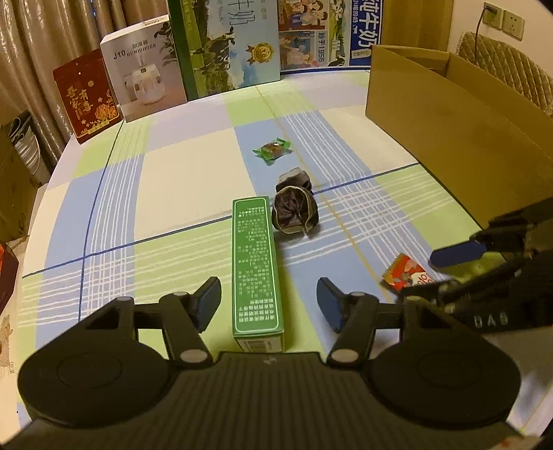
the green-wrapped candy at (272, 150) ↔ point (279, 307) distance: 22.3 cm
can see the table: Yep
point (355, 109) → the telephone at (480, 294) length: Can't see any telephone
